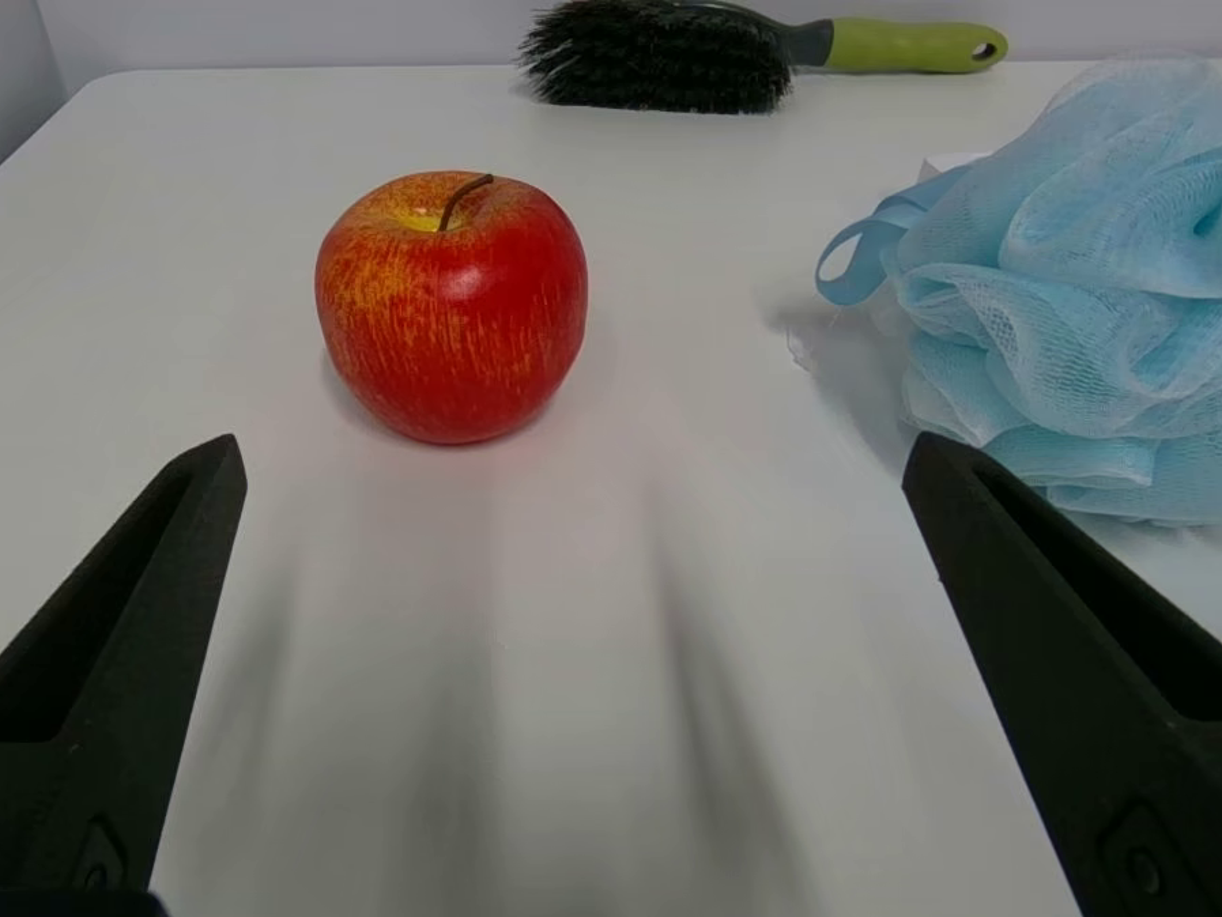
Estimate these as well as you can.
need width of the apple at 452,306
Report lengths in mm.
78 millimetres or so.
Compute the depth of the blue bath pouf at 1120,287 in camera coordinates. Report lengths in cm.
20.1 centimetres or so.
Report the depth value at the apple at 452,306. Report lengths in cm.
It's about 23.5 centimetres away.
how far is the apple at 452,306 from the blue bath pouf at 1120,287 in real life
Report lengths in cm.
16.1 centimetres or so.
